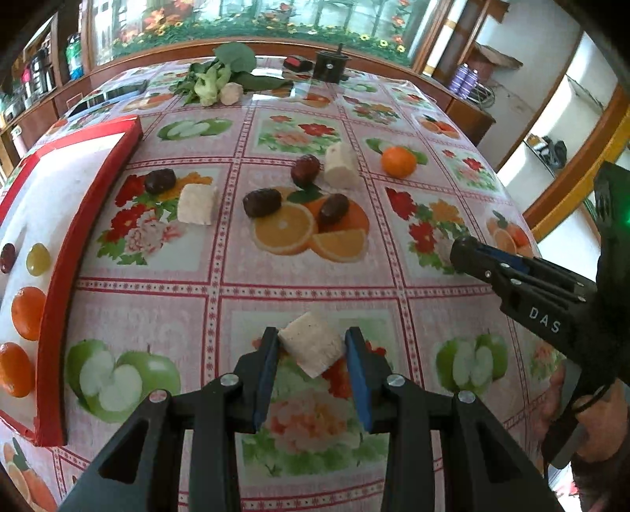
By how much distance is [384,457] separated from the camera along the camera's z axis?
0.334 feet

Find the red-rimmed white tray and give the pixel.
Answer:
(59, 275)

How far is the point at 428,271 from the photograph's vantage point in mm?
172

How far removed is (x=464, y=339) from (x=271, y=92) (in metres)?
0.38

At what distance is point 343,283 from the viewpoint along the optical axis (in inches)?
5.98

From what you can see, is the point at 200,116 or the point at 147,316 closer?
the point at 147,316

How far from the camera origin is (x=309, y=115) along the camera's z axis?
0.26 metres

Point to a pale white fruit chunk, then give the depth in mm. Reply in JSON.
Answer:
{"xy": [310, 343], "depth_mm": 104}

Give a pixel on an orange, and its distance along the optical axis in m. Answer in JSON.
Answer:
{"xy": [398, 161], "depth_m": 0.203}

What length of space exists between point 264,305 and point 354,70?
59.4 cm

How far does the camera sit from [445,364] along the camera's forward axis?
0.14 meters

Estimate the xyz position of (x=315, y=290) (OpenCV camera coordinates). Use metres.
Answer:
(0.002, 0.011, 0.146)

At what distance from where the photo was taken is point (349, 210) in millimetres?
185

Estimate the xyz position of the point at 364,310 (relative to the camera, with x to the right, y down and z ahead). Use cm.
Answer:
(3.2, 2.4, 14.6)

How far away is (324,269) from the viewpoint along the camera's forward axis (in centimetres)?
15.4

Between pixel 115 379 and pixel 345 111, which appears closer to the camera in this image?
pixel 115 379

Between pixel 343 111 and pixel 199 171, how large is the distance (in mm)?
224

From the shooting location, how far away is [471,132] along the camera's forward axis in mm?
1069

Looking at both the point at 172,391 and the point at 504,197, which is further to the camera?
the point at 504,197

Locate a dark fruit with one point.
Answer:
[7, 257]

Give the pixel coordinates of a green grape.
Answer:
[37, 257]

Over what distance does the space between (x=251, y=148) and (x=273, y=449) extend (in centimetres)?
23.0
